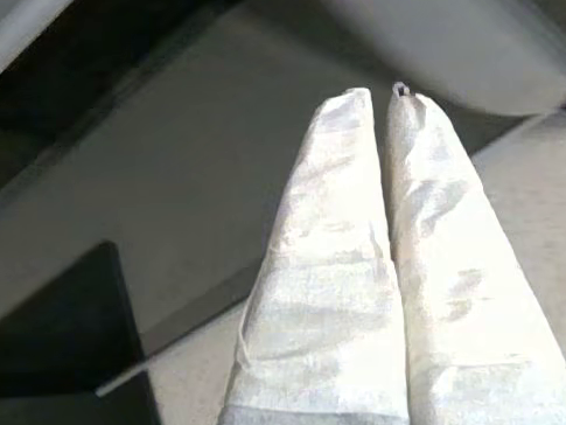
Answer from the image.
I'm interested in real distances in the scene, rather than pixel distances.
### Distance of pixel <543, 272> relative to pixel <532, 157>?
around 2.3 inches

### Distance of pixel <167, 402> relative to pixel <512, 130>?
around 11.8 inches

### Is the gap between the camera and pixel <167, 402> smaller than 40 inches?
yes

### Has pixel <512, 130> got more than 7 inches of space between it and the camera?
yes

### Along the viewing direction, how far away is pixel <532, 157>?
around 15.2 inches

